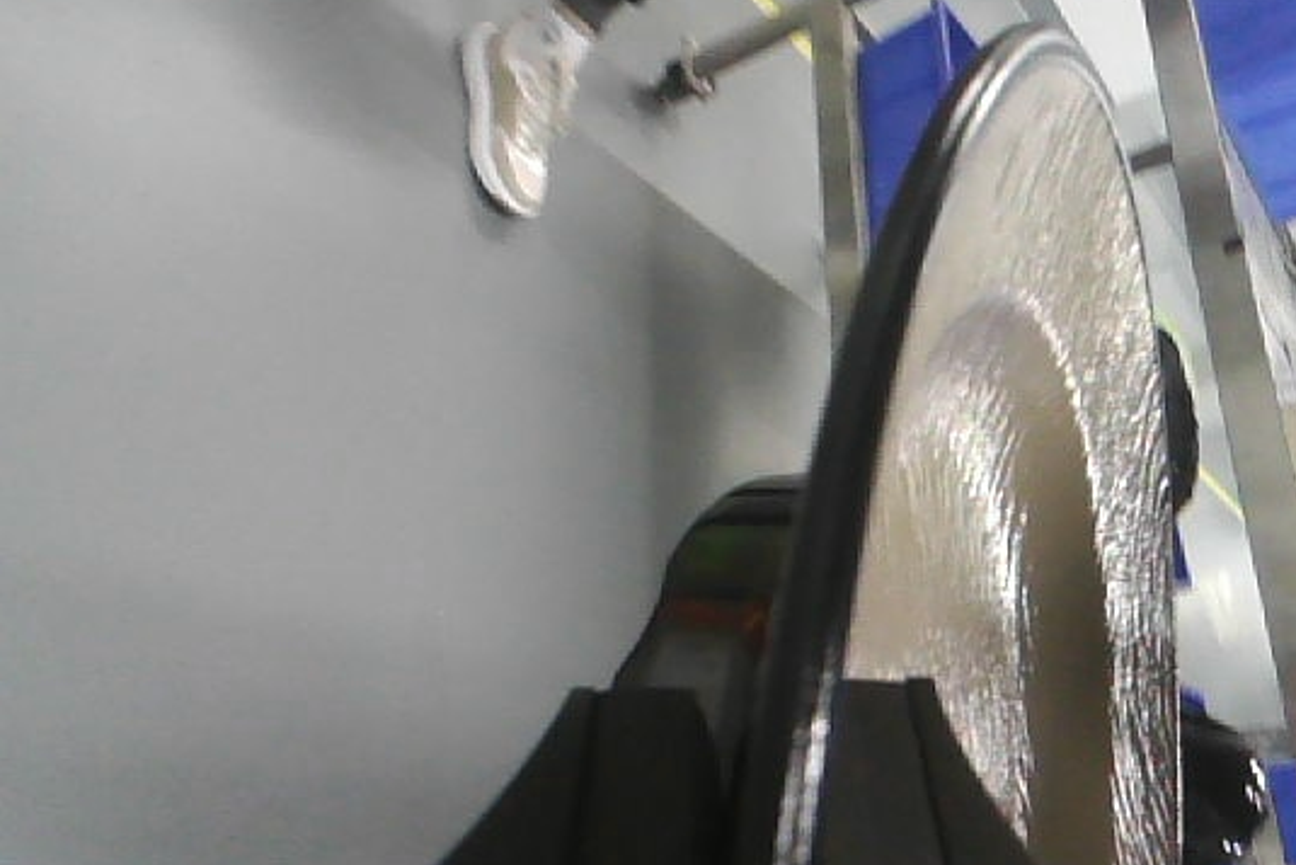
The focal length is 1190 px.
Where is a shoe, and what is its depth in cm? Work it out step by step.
Pixel: (522, 83)
Opposite edges: (514, 23), (530, 216)
Size in pixels = √((530 - 514)² + (216 - 23)²) = 194 px
Real size ≈ 25.6 cm
Depth = focal length · real size / size in pixels = 1190 · 25.6 / 194 = 157.0 cm
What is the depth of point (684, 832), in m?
0.088
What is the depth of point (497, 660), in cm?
139.3
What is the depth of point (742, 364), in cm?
217.7
